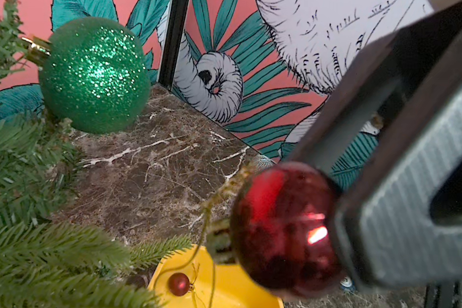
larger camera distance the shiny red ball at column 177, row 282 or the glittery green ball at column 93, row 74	the shiny red ball
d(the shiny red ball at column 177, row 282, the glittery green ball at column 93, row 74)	341 millimeters
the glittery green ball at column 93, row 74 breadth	51 millimeters
